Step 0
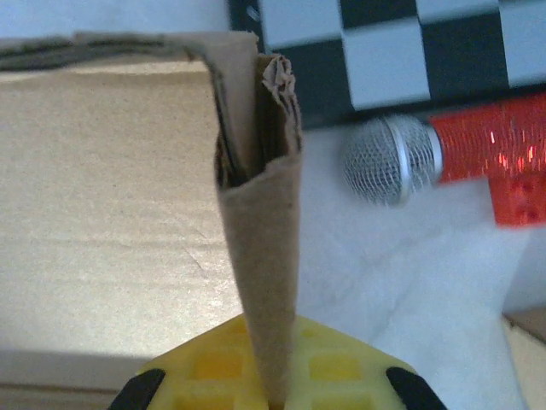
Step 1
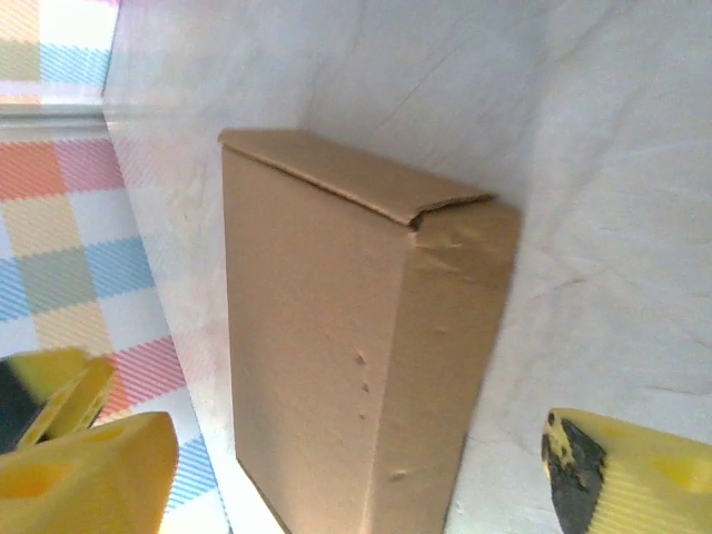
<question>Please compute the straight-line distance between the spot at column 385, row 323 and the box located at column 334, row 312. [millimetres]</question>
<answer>around 36 mm</answer>
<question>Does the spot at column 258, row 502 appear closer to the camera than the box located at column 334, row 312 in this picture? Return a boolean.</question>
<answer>false</answer>
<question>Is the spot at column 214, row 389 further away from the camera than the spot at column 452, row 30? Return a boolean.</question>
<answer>true</answer>
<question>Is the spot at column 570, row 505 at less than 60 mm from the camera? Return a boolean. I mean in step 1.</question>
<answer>false</answer>
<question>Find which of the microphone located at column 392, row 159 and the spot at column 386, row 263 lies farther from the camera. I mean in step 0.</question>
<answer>the spot at column 386, row 263</answer>
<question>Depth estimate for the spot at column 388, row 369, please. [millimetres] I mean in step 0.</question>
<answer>around 63 mm</answer>
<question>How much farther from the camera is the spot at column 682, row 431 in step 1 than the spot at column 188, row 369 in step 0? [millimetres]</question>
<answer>89 mm</answer>
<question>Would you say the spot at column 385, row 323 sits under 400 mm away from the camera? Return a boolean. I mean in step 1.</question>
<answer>true</answer>
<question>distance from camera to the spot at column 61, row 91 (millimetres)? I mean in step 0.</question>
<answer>around 151 mm</answer>
